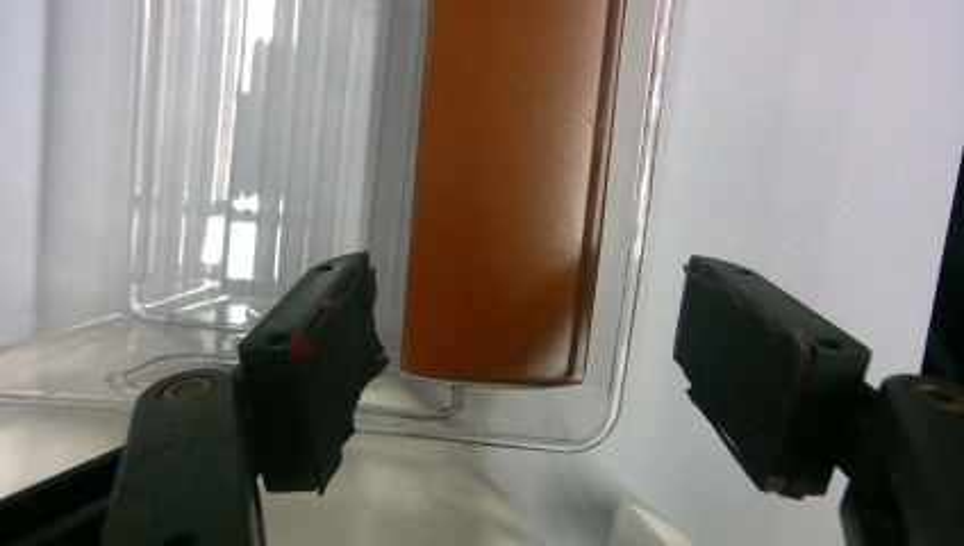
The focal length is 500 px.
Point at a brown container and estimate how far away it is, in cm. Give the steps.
Pixel: (524, 53)
Edge pixels: (418, 180), (604, 196)
Apparent size = √((604 - 418)² + (196 - 180)²) = 187 px
True size ≈ 4.6 cm
Depth = focal length × true size / apparent size = 500 × 4.6 / 187 = 12.3 cm
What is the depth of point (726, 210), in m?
0.188
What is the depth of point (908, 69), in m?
0.186
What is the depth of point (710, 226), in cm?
18.8
